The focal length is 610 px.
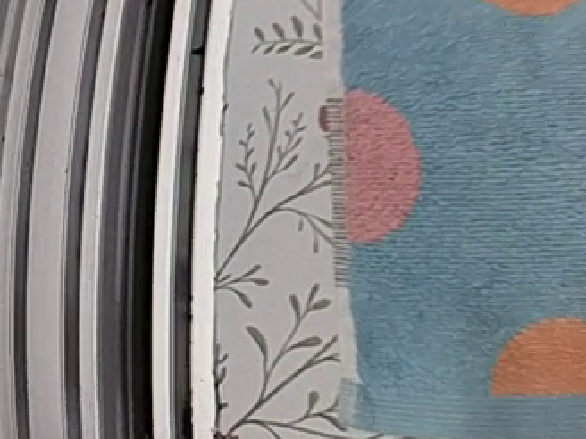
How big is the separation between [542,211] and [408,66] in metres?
0.06

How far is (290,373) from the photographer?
0.618 feet

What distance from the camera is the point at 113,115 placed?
0.22 m

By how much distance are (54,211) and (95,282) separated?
0.113ft

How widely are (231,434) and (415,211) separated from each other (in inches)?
3.75

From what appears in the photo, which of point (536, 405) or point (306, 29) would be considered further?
point (306, 29)

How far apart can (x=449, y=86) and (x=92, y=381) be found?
16.4 cm

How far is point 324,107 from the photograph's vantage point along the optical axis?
0.19m

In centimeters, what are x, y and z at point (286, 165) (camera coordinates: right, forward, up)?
(-0.2, 19.4, 1.7)

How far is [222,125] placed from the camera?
0.669 ft

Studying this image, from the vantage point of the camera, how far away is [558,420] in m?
0.16

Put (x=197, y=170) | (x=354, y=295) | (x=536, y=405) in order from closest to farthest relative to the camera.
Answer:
(x=536, y=405), (x=354, y=295), (x=197, y=170)

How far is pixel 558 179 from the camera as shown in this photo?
0.533 ft

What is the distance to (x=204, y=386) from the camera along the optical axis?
0.20 meters

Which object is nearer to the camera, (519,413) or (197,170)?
(519,413)

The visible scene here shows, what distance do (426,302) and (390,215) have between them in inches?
1.11

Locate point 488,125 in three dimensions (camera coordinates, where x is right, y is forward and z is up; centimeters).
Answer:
(5.7, 17.1, 2.8)

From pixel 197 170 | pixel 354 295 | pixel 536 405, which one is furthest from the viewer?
pixel 197 170

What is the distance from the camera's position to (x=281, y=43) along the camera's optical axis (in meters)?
0.20

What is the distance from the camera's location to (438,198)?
6.89 inches

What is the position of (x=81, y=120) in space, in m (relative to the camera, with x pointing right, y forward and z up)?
(-0.084, 0.227, 0.037)

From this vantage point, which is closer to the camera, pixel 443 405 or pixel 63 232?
pixel 443 405

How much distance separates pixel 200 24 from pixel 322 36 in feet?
0.17
